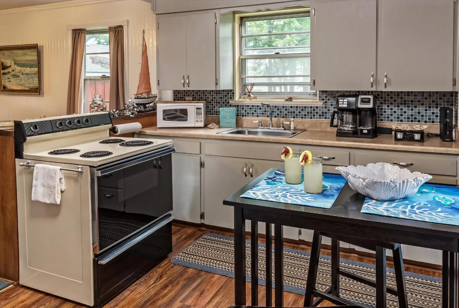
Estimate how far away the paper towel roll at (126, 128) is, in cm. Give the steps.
Opposite edges: (110, 130), (141, 125)
True size ≈ 27.9 cm
Size in pixels = √((141 - 110)² + (130 - 125)²) = 31 px
Focal length ≈ 390 px
Depth = focal length × true size / size in pixels = 390 × 27.9 / 31 = 351.0 cm
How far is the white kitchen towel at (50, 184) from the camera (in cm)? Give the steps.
Opposite edges: (47, 164), (47, 203)
True size ≈ 23.7 cm
Size in pixels = 203 - 164 = 39 px
Depth = focal length × true size / size in pixels = 390 × 23.7 / 39 = 237.0 cm
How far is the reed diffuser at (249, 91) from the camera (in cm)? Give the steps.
Opposite edges: (251, 83), (251, 99)
True size ≈ 17.3 cm
Size in pixels = 99 - 83 = 16 px
Depth = focal length × true size / size in pixels = 390 × 17.3 / 16 = 421.7 cm
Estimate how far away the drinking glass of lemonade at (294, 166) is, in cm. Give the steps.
Opposite edges: (294, 152), (296, 184)
True size ≈ 15.2 cm
Size in pixels = √((296 - 294)² + (184 - 152)²) = 32 px
Depth = focal length × true size / size in pixels = 390 × 15.2 / 32 = 185.2 cm
